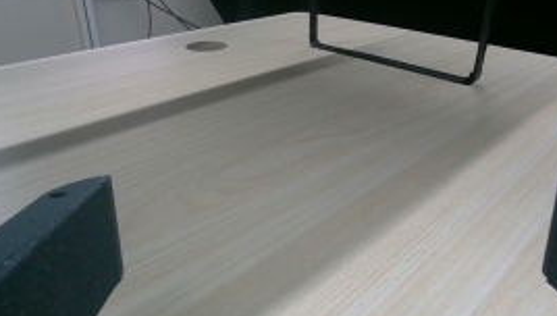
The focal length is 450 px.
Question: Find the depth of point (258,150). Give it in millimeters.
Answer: Around 319 mm.

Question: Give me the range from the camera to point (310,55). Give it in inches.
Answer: The depth is 21.6 in.

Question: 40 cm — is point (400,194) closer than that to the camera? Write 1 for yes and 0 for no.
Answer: 1

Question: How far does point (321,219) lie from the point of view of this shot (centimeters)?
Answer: Somewhere near 24.4 cm.

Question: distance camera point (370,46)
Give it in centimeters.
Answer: It's roughly 57.9 cm from the lens.

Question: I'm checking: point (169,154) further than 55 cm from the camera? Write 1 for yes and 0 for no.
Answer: 0

